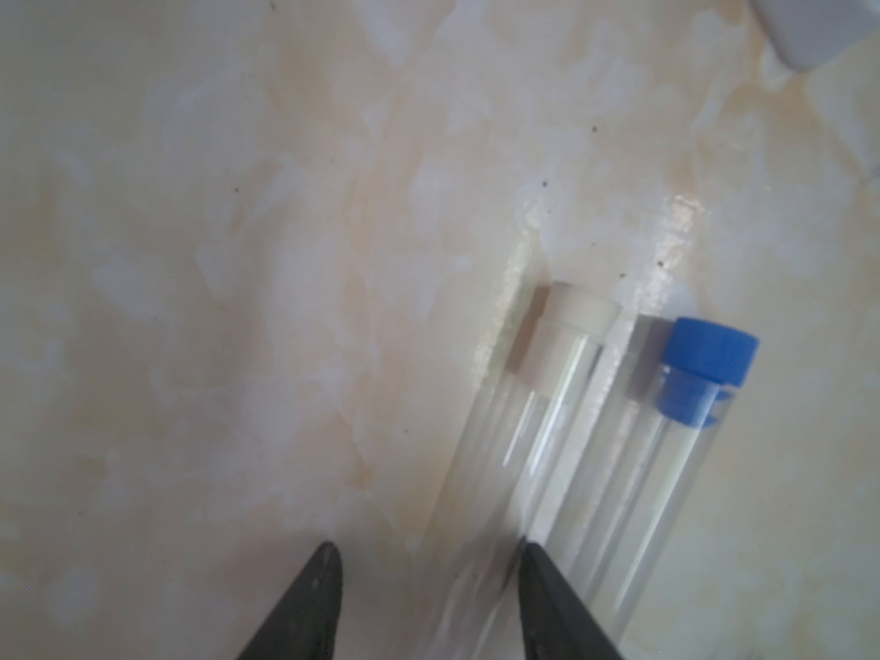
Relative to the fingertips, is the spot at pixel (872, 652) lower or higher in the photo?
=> lower
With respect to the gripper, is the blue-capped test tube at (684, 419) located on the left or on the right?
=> right
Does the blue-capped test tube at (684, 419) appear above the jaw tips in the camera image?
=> yes
